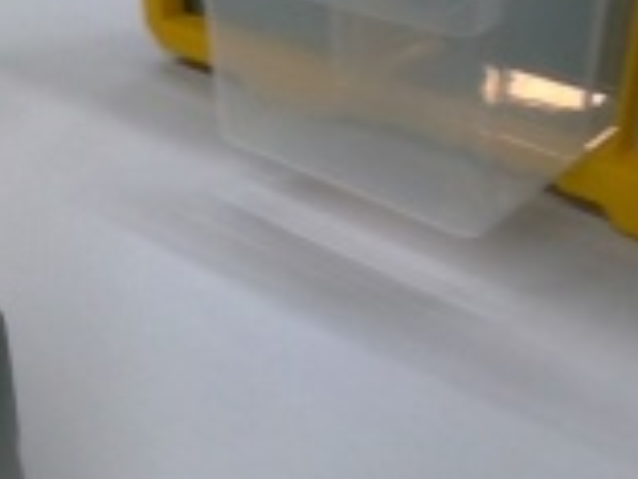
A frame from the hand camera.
Query: Would you say point [472, 300] is behind point [112, 116], depth-wise, from the camera's view?
Result: no
Query: Depth estimate for point [288, 354], please. I need it in centimeters. No need to be exact. Say it as you would aloud.
Result: twenty-six centimetres
Query: Depth reading at point [394, 427]? I need it in centimeters. No need to be exact. Say it as you would aloud.
Result: twenty-four centimetres
Query: the depth at point [398, 223]? I need it in centimeters. No need to be exact. Say it as you would aloud.
Result: thirty-three centimetres
Query: how far between point [398, 223] and point [394, 427]
I need it in centimeters. No need to be exact. Say it as you would aloud.
Result: eleven centimetres
Query: 48 centimetres: is point [108, 378] farther than that from the camera?
Result: no
Query: Work out how far point [231, 390] is from the camera's viewpoint. I need it in centimeters. No need to be exact. Say it as you would aloud.
Result: twenty-five centimetres
